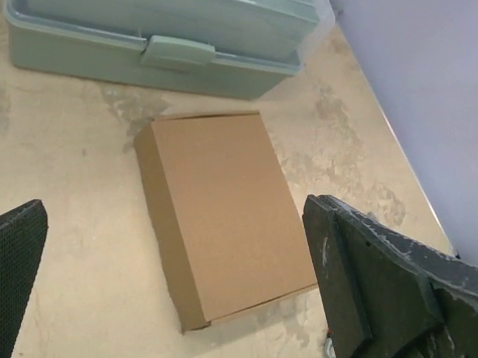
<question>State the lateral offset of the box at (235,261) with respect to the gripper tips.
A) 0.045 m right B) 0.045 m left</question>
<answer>A) 0.045 m right</answer>
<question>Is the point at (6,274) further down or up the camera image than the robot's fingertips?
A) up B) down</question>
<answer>B) down</answer>
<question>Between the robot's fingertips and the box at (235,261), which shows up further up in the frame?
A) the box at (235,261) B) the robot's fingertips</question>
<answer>B) the robot's fingertips</answer>
